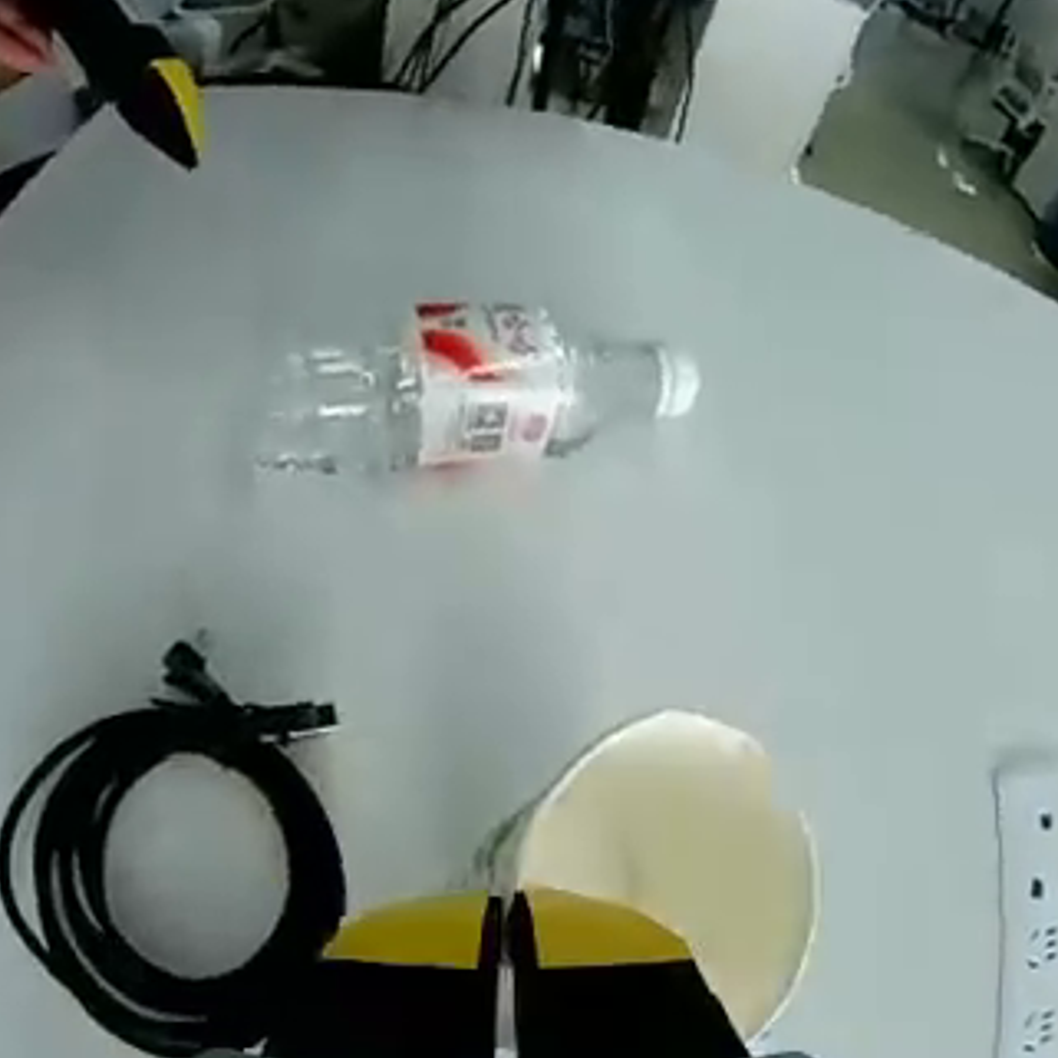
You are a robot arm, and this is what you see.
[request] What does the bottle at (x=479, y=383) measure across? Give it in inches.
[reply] Approx. 2.3 inches
